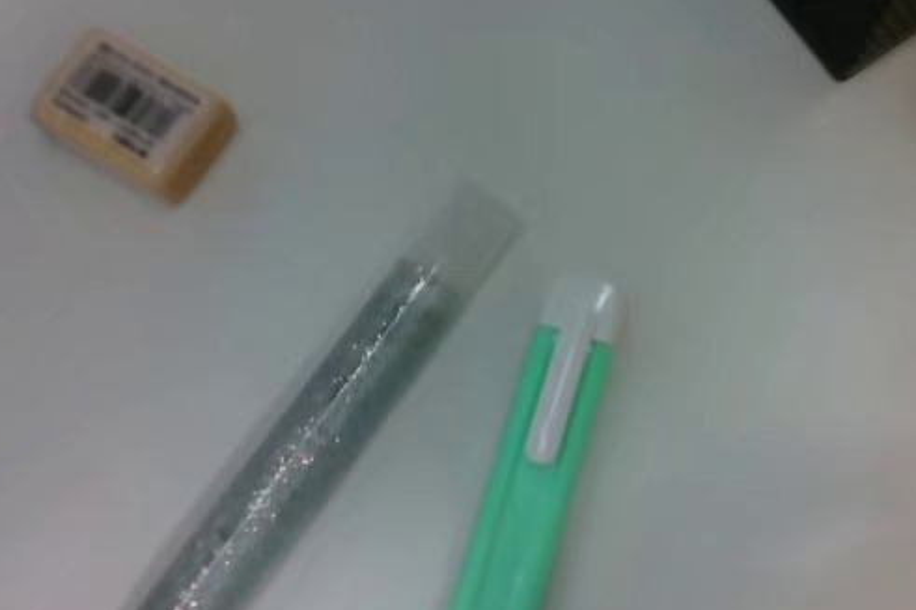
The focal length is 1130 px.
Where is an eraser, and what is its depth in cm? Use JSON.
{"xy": [112, 103], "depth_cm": 22.4}
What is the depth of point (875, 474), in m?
0.218
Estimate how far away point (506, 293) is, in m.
0.224
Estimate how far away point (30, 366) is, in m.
0.216
